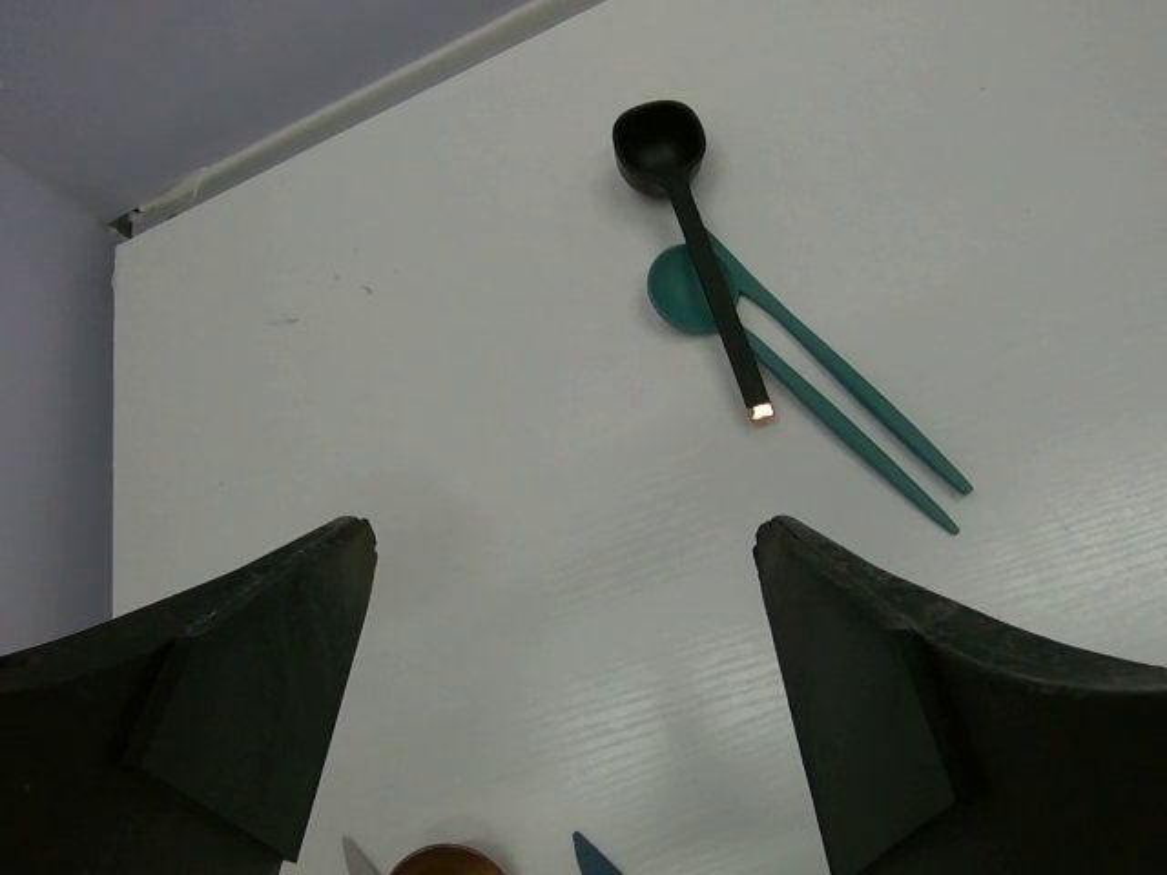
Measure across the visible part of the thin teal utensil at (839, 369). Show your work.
Real span: about 15.4 cm
Edges: (719, 257), (969, 492)
Apparent span = sqrt((969 - 719)^2 + (492 - 257)^2) = 343 px
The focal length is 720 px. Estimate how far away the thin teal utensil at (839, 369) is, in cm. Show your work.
Depth = focal length * real span / apparent span = 720 * 15.4 / 343 = 32.3 cm
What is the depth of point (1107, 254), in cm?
29.4
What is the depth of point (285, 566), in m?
0.11
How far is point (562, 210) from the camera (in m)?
0.39
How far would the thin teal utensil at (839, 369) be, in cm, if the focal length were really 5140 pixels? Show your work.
Depth = focal length * real span / apparent span = 5140 * 15.4 / 343 = 230.8 cm
